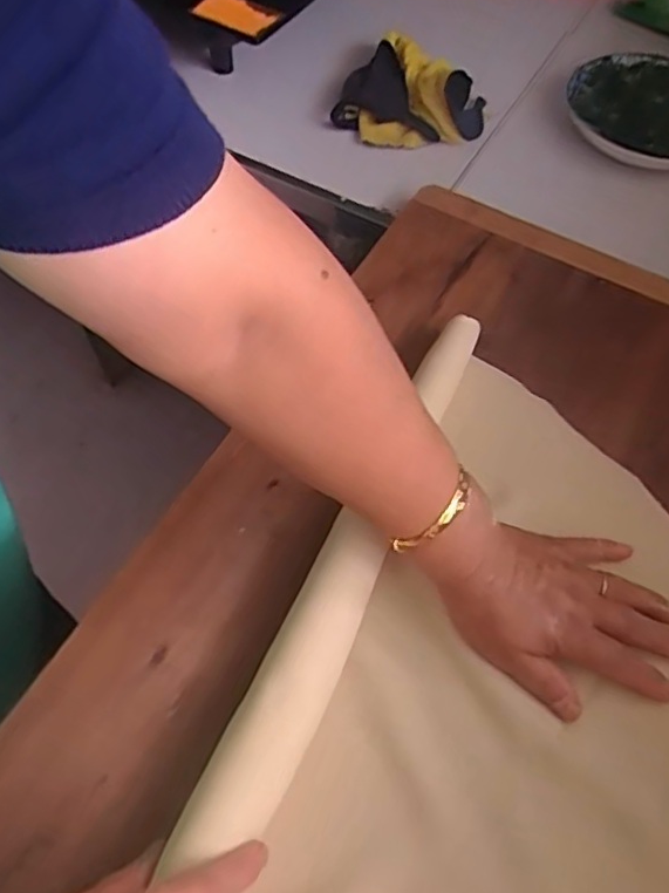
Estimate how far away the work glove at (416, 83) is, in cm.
71.4
